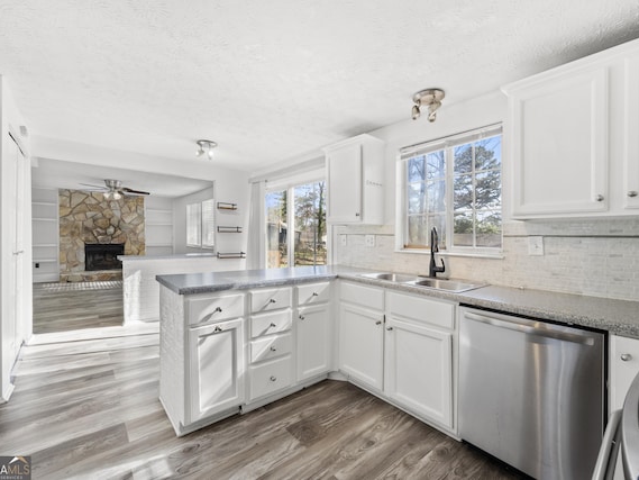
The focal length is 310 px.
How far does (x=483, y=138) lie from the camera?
7.63 ft

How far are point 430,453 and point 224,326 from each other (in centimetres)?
144

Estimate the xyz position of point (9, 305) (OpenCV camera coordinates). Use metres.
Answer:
(-2.41, 0.51, 2.37)

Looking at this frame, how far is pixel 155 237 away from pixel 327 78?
8018mm

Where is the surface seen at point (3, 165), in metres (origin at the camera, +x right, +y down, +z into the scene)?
(-2.27, -0.53, 2.19)

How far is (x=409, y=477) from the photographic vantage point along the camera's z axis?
1.58 meters

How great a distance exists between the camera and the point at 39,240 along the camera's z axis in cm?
711

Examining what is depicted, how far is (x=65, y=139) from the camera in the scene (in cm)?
350

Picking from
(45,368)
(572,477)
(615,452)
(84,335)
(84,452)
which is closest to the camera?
(615,452)

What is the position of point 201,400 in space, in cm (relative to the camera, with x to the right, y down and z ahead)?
(-73, 100, 190)

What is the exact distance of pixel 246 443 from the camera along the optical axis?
5.97 ft

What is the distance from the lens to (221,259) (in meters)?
4.91

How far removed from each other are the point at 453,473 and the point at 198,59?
109 inches

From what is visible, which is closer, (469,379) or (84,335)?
(469,379)

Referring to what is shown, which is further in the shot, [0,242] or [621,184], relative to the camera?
[0,242]

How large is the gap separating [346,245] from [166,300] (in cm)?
193

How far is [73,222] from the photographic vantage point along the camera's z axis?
24.4ft

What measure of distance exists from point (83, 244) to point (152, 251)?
1540mm

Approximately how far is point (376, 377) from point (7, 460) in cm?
220

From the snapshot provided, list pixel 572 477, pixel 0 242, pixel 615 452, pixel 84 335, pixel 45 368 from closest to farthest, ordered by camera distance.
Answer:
pixel 615 452 < pixel 572 477 < pixel 0 242 < pixel 45 368 < pixel 84 335

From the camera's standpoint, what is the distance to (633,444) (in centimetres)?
52

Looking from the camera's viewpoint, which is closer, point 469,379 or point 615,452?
point 615,452

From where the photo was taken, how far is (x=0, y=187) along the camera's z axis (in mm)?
2142
